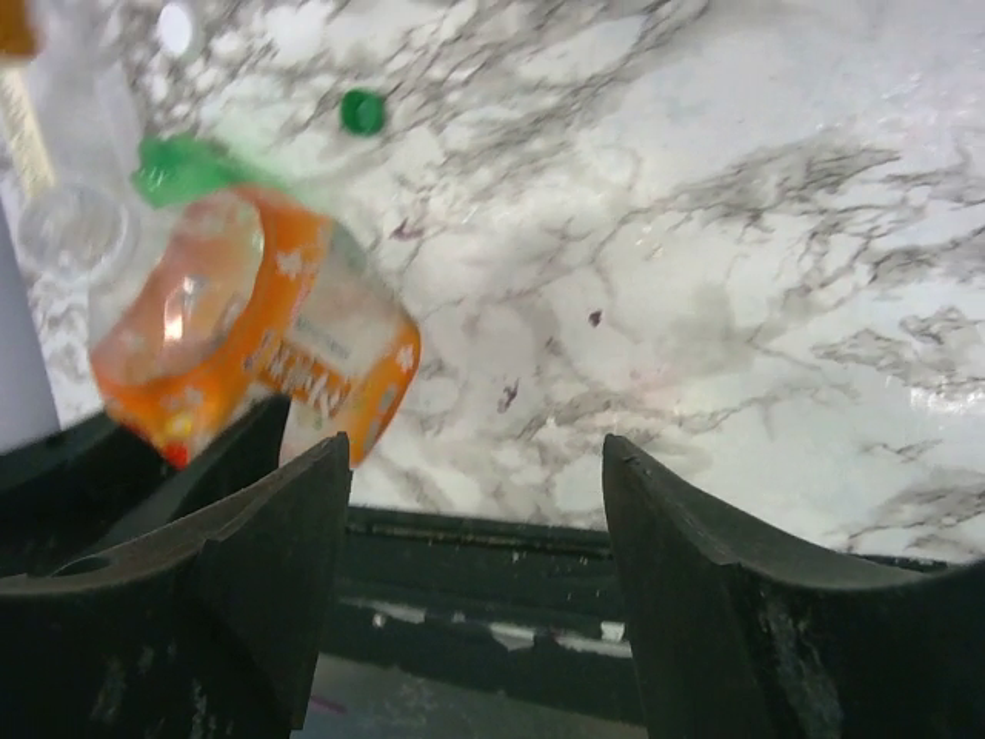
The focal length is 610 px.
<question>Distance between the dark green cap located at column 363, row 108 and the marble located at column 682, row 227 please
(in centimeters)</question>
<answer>22.5 centimeters</answer>
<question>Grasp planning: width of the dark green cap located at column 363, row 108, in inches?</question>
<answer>1.2 inches</answer>
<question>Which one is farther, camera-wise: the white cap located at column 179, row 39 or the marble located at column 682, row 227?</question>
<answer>the white cap</answer>
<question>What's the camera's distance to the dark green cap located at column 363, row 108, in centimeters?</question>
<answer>40.2 centimeters</answer>
